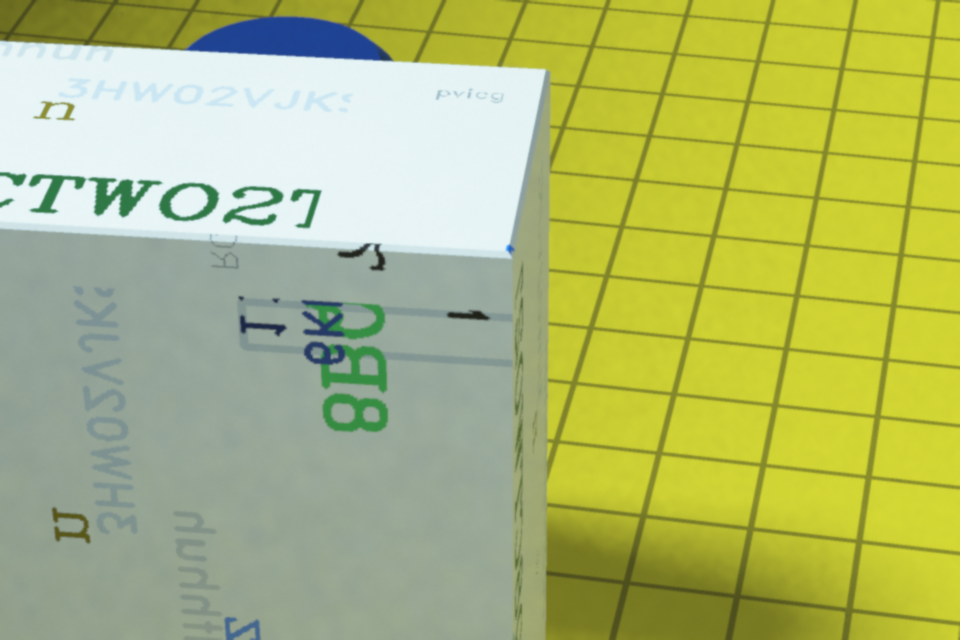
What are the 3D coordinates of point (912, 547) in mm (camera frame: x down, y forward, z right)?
(57, 698, 108)

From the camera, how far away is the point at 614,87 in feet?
2.94

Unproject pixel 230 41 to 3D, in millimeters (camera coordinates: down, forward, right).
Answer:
(-63, 638, -57)

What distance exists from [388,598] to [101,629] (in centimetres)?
5.1

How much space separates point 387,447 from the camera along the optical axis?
45.2 cm

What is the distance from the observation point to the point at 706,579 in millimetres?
688

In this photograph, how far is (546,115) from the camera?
1.560ft

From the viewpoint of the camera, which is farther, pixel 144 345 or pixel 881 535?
pixel 881 535

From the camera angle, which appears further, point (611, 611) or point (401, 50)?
point (401, 50)

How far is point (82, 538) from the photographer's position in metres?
0.47

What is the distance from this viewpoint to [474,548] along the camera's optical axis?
461 millimetres

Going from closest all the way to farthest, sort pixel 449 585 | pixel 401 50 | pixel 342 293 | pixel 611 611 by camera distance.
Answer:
1. pixel 342 293
2. pixel 449 585
3. pixel 611 611
4. pixel 401 50

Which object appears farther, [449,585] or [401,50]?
[401,50]

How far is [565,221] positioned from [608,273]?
31 mm

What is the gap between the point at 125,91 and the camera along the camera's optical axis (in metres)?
0.47

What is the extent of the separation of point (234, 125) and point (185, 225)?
32 millimetres

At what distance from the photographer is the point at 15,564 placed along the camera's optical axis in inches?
18.71

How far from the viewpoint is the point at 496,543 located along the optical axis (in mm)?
460

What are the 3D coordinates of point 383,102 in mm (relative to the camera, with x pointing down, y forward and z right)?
(-36, 468, -16)

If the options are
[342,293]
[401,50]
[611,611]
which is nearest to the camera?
[342,293]

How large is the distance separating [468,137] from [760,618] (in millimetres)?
250

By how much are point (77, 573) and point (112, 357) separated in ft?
0.15

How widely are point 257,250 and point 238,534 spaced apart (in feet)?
0.18
